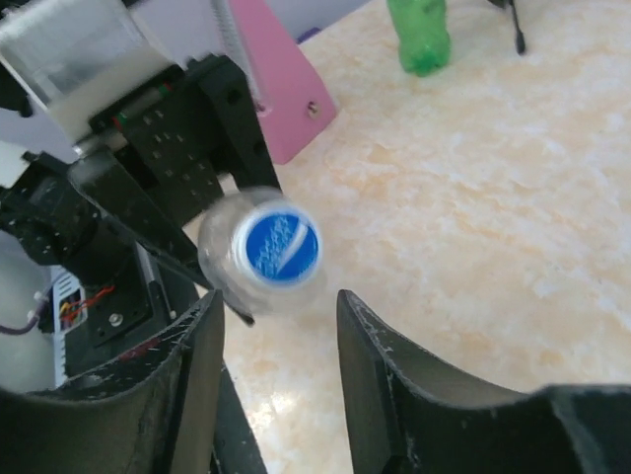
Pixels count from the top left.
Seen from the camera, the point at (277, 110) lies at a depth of 48.1 cm.
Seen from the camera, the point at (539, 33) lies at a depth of 51.3 cm.
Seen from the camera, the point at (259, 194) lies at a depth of 20.0 cm.
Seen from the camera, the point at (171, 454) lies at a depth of 8.0 cm.
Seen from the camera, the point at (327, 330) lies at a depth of 36.2 cm.
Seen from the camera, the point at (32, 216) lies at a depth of 36.6 cm.
